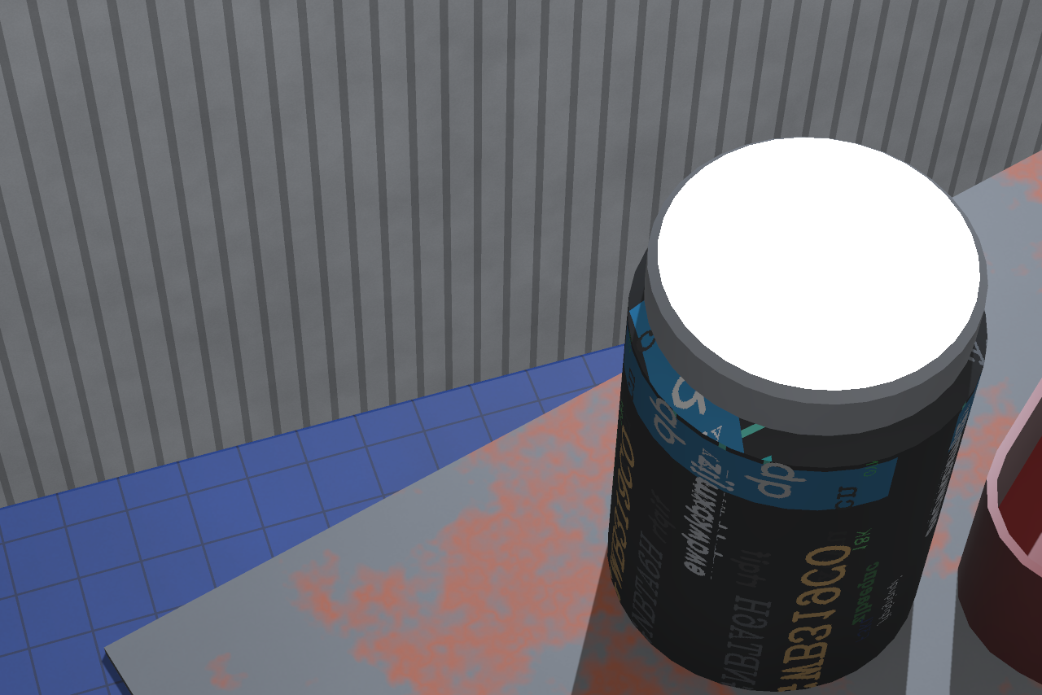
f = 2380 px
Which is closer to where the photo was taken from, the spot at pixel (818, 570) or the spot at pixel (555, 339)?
spot at pixel (818, 570)
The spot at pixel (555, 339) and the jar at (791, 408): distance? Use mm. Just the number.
794
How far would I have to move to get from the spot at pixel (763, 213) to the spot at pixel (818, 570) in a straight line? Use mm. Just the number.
80
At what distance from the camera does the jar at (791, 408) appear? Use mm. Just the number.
471
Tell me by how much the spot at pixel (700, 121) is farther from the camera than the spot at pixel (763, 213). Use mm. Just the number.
663
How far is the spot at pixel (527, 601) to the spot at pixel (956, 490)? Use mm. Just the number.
113
